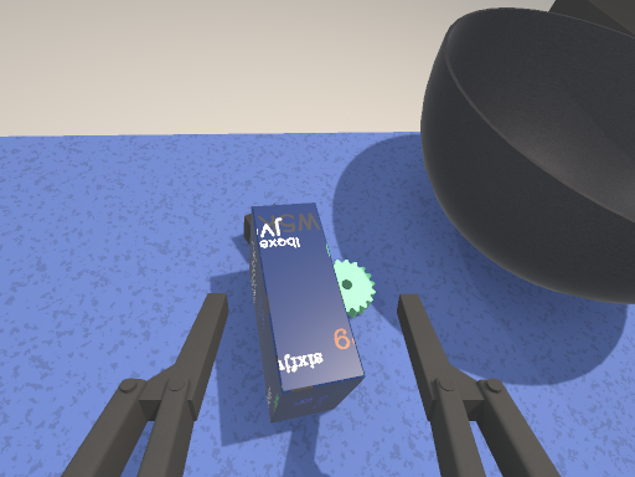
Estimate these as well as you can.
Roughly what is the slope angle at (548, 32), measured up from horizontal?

88°

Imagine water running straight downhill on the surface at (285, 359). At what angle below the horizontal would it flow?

0°

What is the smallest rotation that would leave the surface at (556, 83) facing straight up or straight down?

73°

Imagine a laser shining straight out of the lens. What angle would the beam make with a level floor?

53°

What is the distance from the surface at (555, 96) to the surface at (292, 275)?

31.2 cm

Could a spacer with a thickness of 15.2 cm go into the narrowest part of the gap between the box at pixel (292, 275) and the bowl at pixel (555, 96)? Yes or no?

No

